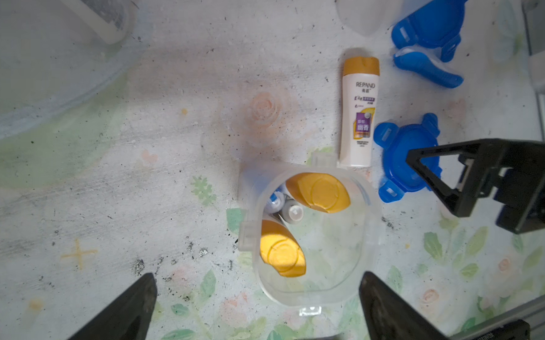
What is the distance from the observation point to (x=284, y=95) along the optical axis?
24.5cm

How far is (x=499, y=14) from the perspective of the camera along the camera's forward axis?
1.038ft

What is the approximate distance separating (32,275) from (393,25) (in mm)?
490

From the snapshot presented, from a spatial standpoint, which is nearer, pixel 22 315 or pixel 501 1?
pixel 22 315

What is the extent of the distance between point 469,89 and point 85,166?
19.67 inches

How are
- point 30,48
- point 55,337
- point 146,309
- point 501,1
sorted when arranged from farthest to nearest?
point 501,1 → point 55,337 → point 30,48 → point 146,309

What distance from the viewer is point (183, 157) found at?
0.222 m

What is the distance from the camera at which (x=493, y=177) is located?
7.01 inches

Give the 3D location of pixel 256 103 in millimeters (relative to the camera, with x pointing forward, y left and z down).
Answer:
(237, 20, -72)

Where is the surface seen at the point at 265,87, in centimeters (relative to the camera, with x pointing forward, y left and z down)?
(23.9, 0.9, -9.0)

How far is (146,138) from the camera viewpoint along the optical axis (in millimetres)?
211

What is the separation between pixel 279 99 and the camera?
0.800ft

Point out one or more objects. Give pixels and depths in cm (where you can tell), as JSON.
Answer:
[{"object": "clear cup", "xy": [310, 293]}, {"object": "loose bottle", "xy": [356, 118], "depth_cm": 24.5}, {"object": "toothpaste tube", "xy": [292, 212]}]

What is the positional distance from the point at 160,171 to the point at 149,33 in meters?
0.133

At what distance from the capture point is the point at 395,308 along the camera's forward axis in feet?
0.249

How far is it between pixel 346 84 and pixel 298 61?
0.202 ft

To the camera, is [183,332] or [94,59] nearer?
[94,59]

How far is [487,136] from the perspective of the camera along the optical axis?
33.3 cm
